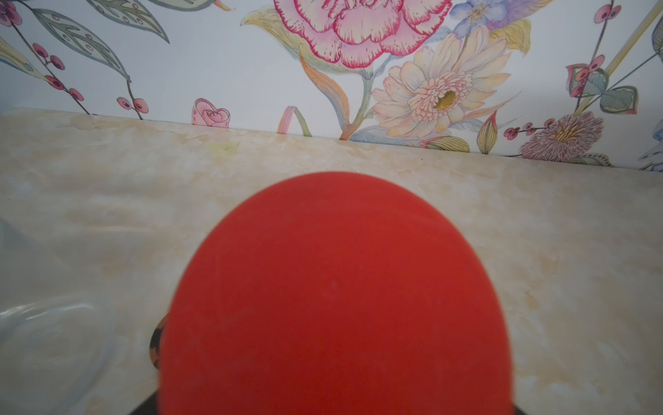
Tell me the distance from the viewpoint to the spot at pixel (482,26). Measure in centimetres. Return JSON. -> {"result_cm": 21.5}
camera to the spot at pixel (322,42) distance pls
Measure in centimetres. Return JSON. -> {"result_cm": 22.6}
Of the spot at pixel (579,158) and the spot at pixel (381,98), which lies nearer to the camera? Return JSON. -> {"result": "spot at pixel (381,98)"}
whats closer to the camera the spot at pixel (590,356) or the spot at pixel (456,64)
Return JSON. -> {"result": "spot at pixel (590,356)"}
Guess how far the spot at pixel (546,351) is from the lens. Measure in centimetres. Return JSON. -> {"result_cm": 17.0}
